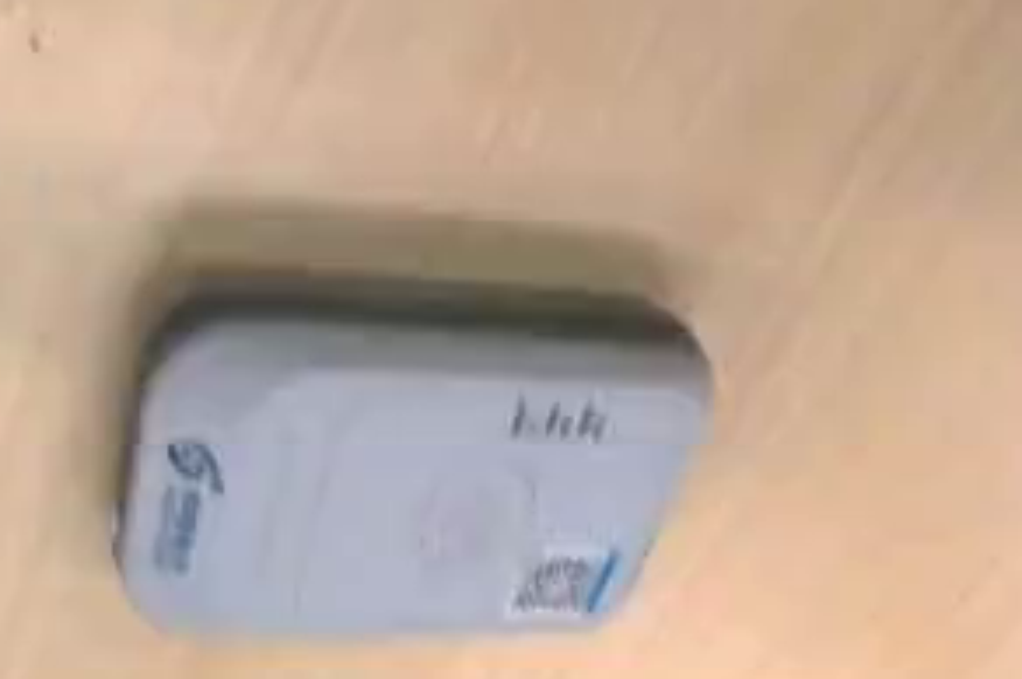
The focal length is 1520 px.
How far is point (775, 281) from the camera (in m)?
0.365
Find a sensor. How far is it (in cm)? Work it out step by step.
Pixel: (411, 467)
Opposite edges: (128, 449), (684, 475)
Size in the image = √((684 − 128)² + (475 − 449)²) = 557 px
Real size ≈ 12.6 cm
Depth = focal length × real size ÷ size in the image = 1520 × 12.6 ÷ 557 = 34.4 cm
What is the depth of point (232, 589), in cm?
33.3
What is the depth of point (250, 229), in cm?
30.2
